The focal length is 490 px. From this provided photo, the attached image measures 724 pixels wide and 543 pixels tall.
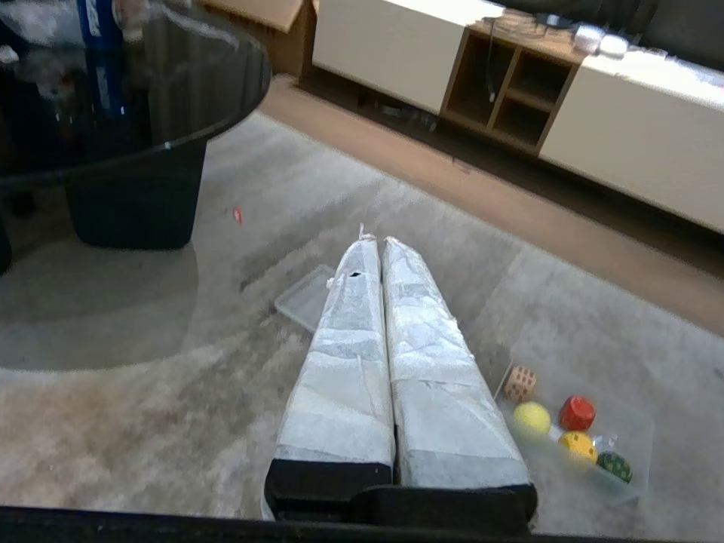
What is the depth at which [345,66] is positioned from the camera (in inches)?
75.44

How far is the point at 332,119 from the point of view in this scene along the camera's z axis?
5.994ft

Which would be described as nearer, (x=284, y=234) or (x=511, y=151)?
(x=284, y=234)

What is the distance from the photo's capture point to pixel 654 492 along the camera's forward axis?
881mm

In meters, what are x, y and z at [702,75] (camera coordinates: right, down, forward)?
(1.038, -0.601, 1.561)

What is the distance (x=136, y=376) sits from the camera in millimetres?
834

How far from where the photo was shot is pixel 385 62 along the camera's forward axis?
5.941ft

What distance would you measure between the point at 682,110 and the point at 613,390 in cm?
85.1

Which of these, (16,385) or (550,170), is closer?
(16,385)

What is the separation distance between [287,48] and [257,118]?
49.8cm

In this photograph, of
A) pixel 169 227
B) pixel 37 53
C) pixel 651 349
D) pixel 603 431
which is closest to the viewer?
pixel 37 53

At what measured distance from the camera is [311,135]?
1.701 metres

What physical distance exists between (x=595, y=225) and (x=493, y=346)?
2.477ft

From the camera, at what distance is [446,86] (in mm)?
1730

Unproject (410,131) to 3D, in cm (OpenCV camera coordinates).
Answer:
(17.9, -52.8, 187.1)

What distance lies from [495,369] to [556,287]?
1.261ft

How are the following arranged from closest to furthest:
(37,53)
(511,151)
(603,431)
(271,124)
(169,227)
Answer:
(37,53)
(603,431)
(169,227)
(271,124)
(511,151)

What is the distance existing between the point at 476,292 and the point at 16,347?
3.192ft

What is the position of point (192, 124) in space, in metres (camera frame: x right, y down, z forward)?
(-0.234, -0.202, 0.662)

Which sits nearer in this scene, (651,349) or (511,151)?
(651,349)

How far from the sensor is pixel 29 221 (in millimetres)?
1074

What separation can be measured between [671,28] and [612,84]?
0.519m

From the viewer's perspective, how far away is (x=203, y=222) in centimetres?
120.2
